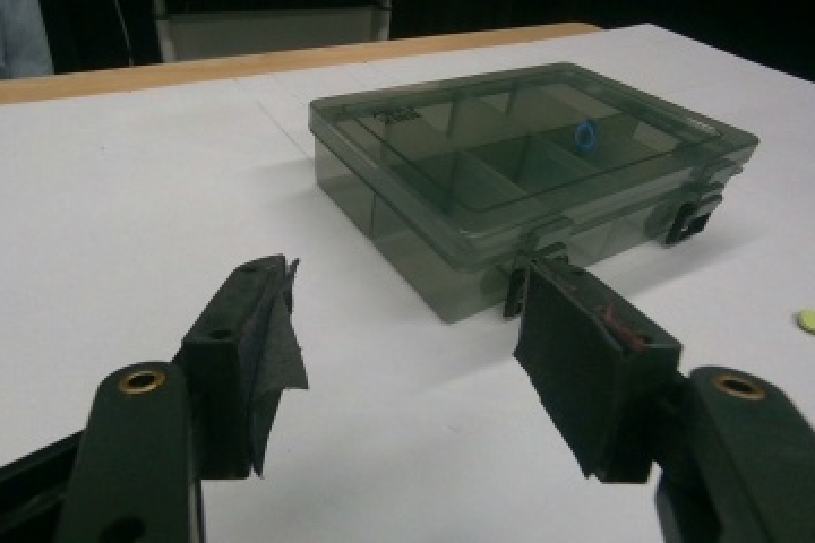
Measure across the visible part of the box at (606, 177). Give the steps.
True span ~ 20.9 cm
Opposite edges: (350, 216), (748, 156)
Span in pixels = sqrt((748 - 350)**2 + (216 - 156)**2) = 402 px
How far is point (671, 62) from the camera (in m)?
0.50
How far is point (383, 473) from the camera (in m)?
0.16
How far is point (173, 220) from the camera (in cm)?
25.0
